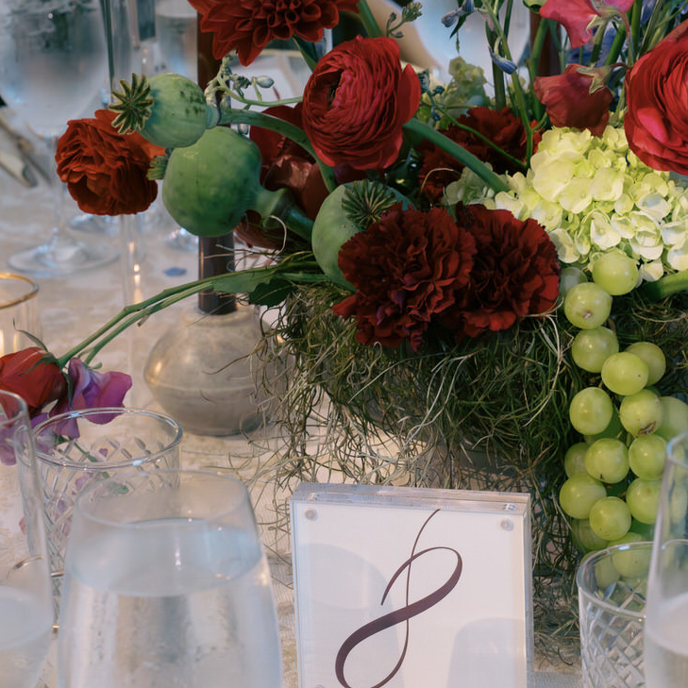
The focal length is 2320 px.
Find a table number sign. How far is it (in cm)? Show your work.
Position in the image: (411, 603)
Endpoints: (291, 513), (526, 685)
Size in the image = √((526 − 291)² + (685 − 513)²) = 291 px
Physical size ≈ 12.4 cm
Distance = focal length × physical size / size in the image = 2320 × 12.4 / 291 = 98.9 cm
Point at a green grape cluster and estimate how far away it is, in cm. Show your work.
Position in the image: (615, 417)
Endpoints: (610, 253), (620, 541)
Size in the image = √((620 − 610)² + (541 − 253)²) = 288 px
Physical size ≈ 12.2 cm
Distance = focal length × physical size / size in the image = 2320 × 12.2 / 288 = 98.3 cm
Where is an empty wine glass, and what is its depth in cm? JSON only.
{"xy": [47, 68], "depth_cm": 141.5}
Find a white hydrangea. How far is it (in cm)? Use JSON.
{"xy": [615, 204], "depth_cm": 100.3}
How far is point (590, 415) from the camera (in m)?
0.977
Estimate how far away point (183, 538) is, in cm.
82.9
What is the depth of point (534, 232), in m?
0.981
